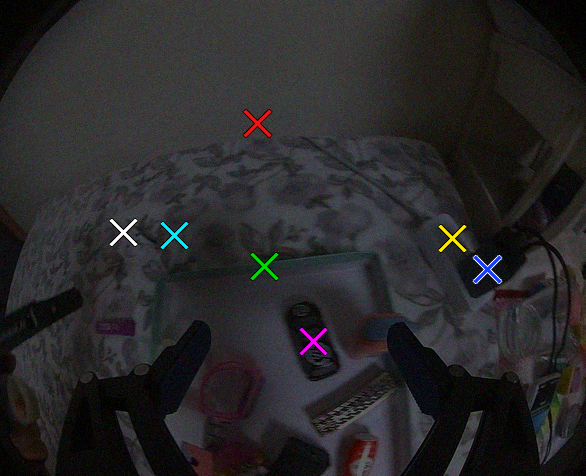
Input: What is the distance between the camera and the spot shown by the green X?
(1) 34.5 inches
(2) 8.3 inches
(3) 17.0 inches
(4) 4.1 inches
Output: 2
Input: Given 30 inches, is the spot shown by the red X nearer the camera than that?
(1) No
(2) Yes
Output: 2
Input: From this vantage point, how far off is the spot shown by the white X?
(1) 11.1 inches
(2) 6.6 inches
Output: 1
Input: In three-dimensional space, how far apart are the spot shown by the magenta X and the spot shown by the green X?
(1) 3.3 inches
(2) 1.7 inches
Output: 1
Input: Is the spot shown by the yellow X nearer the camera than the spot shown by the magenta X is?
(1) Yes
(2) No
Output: 2
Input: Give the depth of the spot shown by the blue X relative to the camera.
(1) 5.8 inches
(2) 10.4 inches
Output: 1
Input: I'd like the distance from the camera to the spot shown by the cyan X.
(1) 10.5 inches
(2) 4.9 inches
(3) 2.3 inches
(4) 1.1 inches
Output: 1
